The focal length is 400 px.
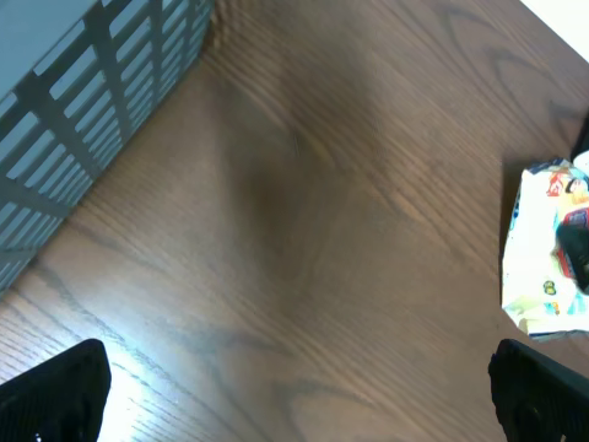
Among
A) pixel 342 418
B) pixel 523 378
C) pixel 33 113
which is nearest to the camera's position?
pixel 523 378

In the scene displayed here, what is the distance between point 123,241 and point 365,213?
0.237 meters

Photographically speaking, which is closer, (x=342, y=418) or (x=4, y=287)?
(x=4, y=287)

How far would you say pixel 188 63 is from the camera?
36.2cm

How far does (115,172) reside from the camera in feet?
1.182

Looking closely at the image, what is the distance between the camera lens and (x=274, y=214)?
0.394 m

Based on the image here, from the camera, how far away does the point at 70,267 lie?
1.121 feet

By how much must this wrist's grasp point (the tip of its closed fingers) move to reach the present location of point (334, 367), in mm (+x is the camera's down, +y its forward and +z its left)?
(110, 295, -40)

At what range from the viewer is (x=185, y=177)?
376 mm

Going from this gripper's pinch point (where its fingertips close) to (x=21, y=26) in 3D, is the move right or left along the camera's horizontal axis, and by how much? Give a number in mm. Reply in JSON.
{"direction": "left", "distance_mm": 89}

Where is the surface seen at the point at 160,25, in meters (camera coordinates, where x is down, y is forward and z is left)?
(-0.111, 0.225, 0.076)

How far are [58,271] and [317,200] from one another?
244mm

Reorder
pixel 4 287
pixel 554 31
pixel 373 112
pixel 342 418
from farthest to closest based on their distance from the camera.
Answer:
pixel 554 31 → pixel 373 112 → pixel 342 418 → pixel 4 287

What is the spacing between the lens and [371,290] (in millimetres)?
410

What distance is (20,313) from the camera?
0.328m

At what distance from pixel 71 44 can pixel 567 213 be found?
0.464m

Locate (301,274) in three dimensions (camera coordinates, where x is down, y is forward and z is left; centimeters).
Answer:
(5.3, 39.3, -0.6)

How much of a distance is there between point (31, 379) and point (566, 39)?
2.182ft

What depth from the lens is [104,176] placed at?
1.172ft

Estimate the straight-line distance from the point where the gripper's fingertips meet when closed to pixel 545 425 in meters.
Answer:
0.054

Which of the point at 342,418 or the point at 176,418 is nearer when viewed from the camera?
the point at 176,418

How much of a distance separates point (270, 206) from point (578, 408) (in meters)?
0.338

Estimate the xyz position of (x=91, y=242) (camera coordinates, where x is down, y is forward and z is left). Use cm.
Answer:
(1.9, 34.8, 17.8)

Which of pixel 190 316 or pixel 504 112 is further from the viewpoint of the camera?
pixel 504 112

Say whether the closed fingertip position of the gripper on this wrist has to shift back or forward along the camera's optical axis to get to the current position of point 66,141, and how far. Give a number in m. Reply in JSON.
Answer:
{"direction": "forward", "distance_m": 0.121}

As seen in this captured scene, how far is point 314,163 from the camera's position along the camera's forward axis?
0.412 meters

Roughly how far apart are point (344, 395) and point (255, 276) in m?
0.146
